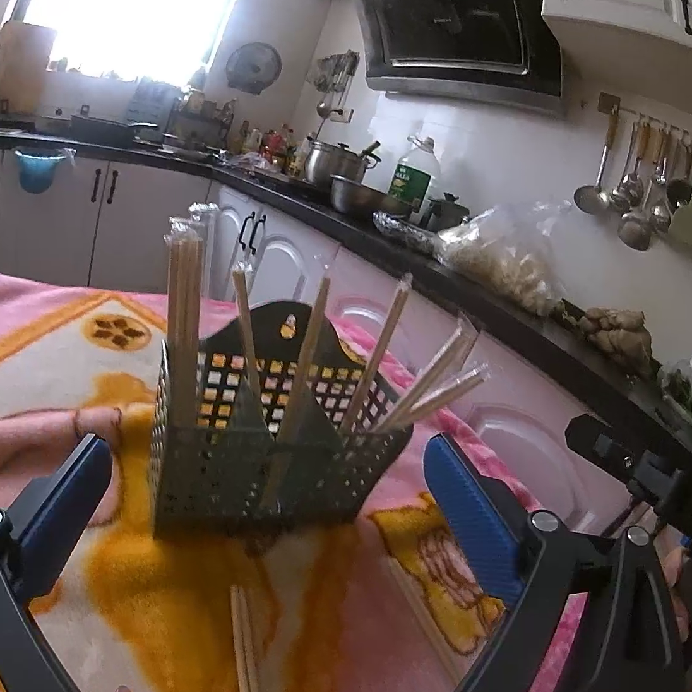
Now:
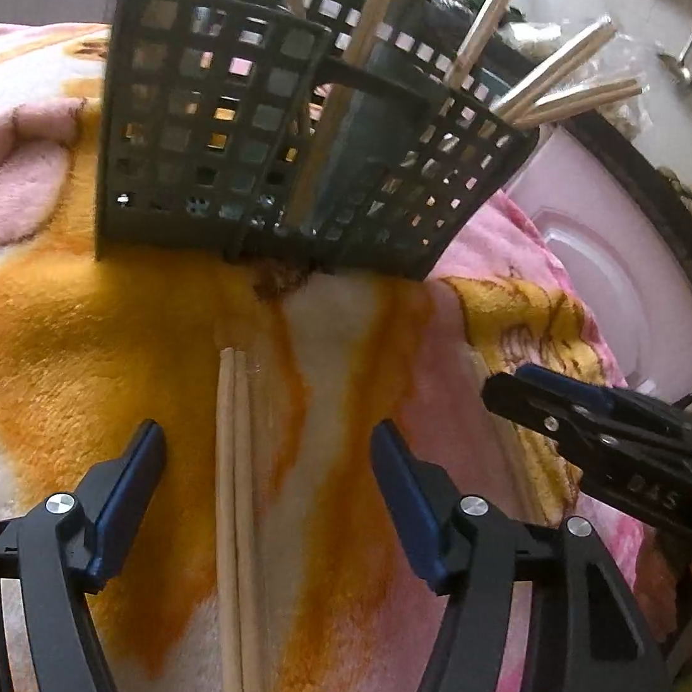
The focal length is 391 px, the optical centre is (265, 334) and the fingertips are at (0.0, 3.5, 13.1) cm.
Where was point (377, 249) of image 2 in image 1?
[319, 512]
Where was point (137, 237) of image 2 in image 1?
[176, 525]
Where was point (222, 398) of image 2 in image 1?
[234, 610]
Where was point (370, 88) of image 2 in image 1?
[298, 449]
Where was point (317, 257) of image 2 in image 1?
[282, 523]
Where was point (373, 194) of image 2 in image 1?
[310, 490]
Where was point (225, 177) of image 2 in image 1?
[222, 497]
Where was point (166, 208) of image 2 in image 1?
[191, 510]
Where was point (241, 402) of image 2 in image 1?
[244, 612]
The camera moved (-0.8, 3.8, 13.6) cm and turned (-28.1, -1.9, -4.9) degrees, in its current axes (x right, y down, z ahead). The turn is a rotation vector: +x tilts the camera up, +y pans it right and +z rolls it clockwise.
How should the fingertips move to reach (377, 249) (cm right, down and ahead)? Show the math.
Match in image 1: (319, 512)
Lens distortion: too large to triangulate
Depth by eye ≈ 18.4 cm
Right of the camera ≈ 5.5 cm
Down from the camera ≈ -4.2 cm
Offset = (right, down, depth) − fingertips = (5.5, -4.2, 18.4) − (0.0, 3.5, 13.1) = (5.5, -7.7, 5.3) cm
Between the fingers? no
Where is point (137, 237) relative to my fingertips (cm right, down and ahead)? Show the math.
Match in image 1: (176, 525)
Lens distortion: too large to triangulate
Depth by eye ≈ 14.8 cm
Right of the camera ≈ -5.2 cm
Down from the camera ≈ -3.9 cm
Offset = (right, down, depth) − fingertips = (-5.2, -3.9, 14.8) − (0.0, 3.5, 13.1) = (-5.2, -7.4, 1.7) cm
Between the fingers? no
